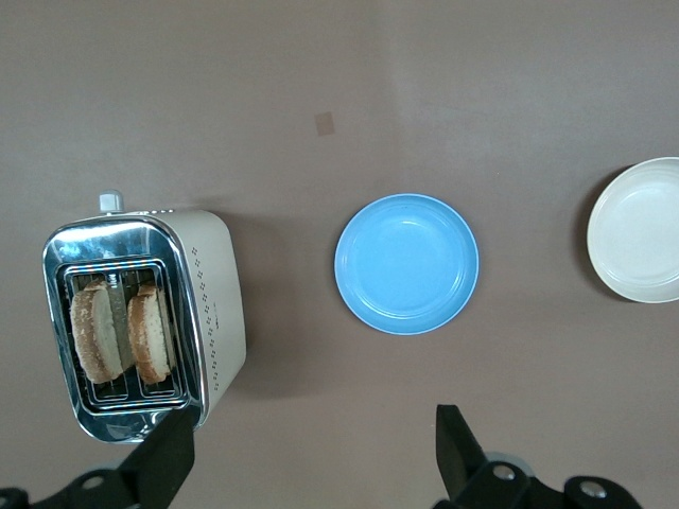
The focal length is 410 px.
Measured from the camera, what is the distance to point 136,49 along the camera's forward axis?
560 millimetres

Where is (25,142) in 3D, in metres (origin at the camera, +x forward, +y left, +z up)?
(0.582, 0.453, 0.166)

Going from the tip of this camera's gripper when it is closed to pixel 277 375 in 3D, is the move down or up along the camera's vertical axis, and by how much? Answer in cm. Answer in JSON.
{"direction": "down", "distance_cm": 11.6}

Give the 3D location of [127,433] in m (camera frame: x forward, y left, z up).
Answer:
(0.449, 0.237, -0.192)

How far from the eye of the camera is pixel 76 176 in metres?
0.588

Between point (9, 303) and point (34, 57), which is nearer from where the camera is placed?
point (34, 57)

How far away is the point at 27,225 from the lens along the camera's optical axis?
1.966 feet

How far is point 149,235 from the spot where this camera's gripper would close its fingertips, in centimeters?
32.0

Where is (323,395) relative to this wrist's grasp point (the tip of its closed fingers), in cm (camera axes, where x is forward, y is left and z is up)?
(46.3, 2.0, -14.6)

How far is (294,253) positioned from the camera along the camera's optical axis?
1.955 ft

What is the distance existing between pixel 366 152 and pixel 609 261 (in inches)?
14.74

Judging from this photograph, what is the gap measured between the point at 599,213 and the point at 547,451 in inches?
14.52

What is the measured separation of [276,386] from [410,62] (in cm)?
50.6

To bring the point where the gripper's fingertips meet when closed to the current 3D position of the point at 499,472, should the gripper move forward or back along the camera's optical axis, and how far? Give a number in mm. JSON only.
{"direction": "back", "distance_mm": 61}

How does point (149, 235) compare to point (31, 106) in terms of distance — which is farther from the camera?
point (31, 106)

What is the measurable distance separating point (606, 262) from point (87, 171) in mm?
750

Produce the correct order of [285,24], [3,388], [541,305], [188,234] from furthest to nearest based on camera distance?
[3,388] → [541,305] → [285,24] → [188,234]

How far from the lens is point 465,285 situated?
57.9 cm

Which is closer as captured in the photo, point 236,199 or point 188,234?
point 188,234

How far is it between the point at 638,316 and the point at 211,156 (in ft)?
2.161

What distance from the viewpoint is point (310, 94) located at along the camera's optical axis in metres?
0.563

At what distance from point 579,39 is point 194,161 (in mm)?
550

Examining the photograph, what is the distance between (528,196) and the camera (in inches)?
22.65

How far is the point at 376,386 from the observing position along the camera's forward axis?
0.623 m

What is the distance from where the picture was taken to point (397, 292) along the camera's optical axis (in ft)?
1.938

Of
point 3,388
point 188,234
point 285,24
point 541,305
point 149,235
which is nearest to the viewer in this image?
point 149,235

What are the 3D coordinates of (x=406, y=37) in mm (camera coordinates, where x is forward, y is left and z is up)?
(549, -86, 298)
